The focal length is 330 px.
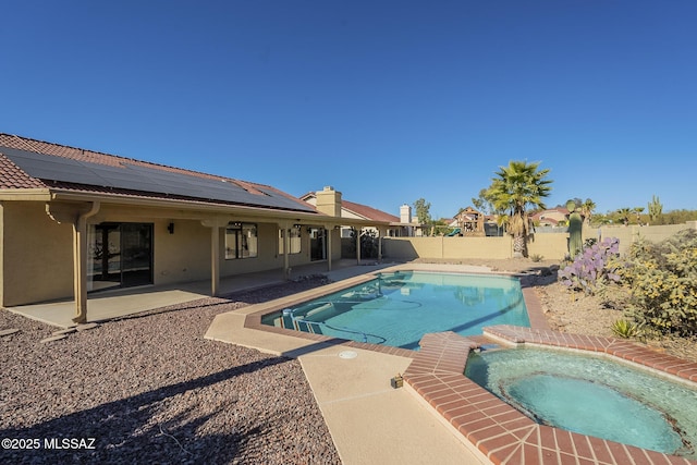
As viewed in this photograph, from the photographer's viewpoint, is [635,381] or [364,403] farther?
[635,381]

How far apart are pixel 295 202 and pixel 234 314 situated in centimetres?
1446

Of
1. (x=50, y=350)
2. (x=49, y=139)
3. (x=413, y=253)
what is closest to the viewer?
(x=50, y=350)

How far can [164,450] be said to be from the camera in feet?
9.50

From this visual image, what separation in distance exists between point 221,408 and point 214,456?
815 mm

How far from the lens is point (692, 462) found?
266 centimetres

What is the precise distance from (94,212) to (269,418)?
588cm

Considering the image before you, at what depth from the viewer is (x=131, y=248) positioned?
1114cm

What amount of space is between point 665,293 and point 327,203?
2013 centimetres

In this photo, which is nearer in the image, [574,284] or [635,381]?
[635,381]

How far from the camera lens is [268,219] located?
12508 millimetres

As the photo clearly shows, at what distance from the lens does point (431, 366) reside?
15.0 feet

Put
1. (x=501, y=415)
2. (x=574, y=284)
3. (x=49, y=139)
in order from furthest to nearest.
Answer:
(x=49, y=139) → (x=574, y=284) → (x=501, y=415)

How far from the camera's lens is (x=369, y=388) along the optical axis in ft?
13.3

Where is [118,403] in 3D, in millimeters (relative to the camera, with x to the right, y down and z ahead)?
(-2641, 1961, 3736)

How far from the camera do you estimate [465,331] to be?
25.7ft

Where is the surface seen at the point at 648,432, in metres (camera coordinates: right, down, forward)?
(3.12, 2.08, 3.39)

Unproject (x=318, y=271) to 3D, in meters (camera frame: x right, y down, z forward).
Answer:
(-1.49, 1.95, 16.20)

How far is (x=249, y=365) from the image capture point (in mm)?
4848

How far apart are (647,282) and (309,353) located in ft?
19.2

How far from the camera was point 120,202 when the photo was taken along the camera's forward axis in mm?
6957

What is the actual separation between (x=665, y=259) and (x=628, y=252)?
3.37 feet
